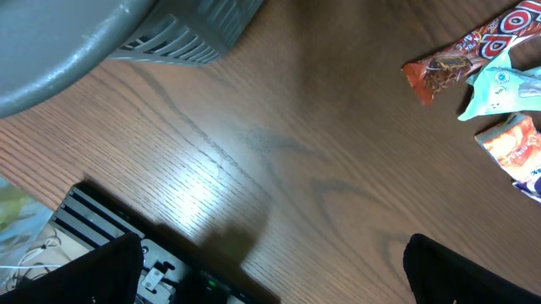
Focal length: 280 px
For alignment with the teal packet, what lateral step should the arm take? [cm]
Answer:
right: 24.4
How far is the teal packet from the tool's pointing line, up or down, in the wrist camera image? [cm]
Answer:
up: 0.8
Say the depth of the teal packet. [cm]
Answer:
28.4
